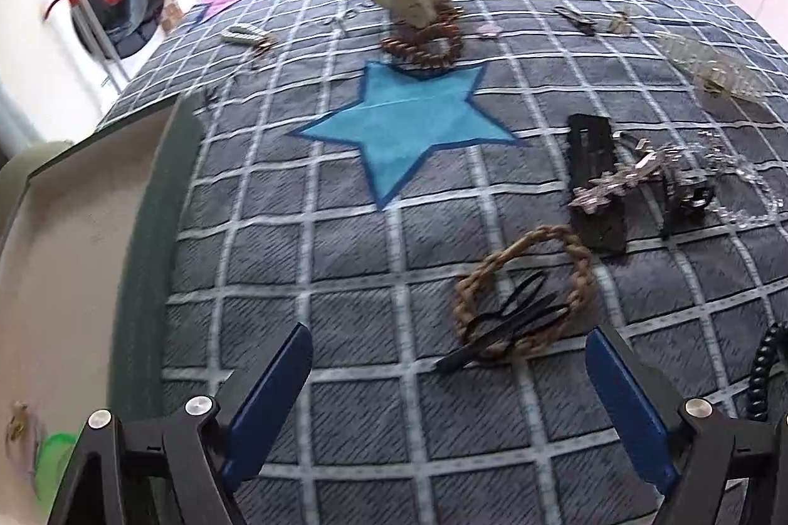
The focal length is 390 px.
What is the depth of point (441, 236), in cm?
17.1
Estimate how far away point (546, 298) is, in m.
0.15
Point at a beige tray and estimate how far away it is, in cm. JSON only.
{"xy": [120, 170], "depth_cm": 20.9}
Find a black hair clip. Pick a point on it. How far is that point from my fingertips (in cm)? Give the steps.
Where the fingertips would meet: pixel (446, 322), depth: about 13.1 cm
Black hair clip: pixel (524, 314), depth: about 14.3 cm
Ahead = object depth - fingertip depth = 14.3 - 13.1 = 1.2 cm
Right of the fingertips: about 3.0 cm
Down from the fingertips: about 0.1 cm
Straight-line distance = sqrt(ahead^2 + right^2 + down^2) = sqrt(1.2^2 + 3.0^2 + 0.1^2) = 3.2 cm
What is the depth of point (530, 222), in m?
0.17
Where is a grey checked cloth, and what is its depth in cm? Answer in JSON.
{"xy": [405, 484], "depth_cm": 11.4}
